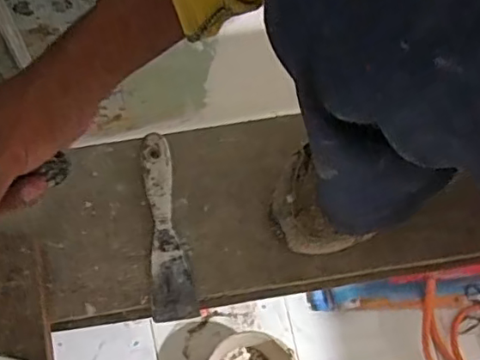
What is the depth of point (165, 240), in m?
0.554
